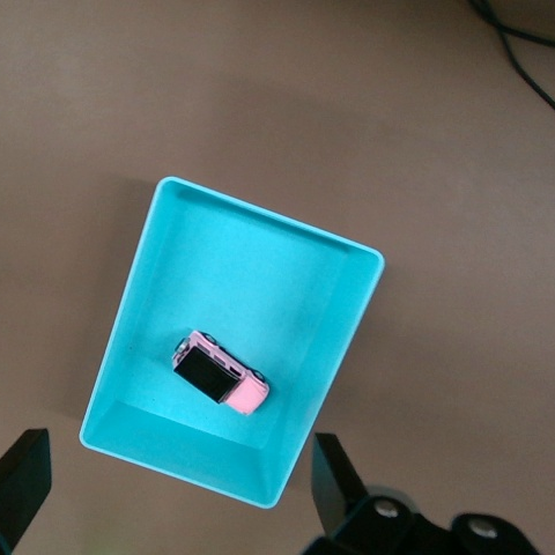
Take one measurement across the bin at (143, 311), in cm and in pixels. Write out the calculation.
Actual size ≈ 31.9 cm
Edge pixels: (180, 478), (275, 214)
Size in pixels = √((275 − 180)² + (478 − 214)²) = 281 px
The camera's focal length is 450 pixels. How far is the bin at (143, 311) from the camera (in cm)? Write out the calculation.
Distance from the camera = focal length × actual size / size in pixels = 450 × 31.9 / 281 = 51.1 cm
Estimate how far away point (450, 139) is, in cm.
50.1
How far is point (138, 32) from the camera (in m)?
0.498
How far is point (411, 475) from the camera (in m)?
0.579
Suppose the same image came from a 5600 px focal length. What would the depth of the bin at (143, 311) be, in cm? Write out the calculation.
Distance from the camera = focal length × actual size / size in pixels = 5600 × 31.9 / 281 = 635.7 cm
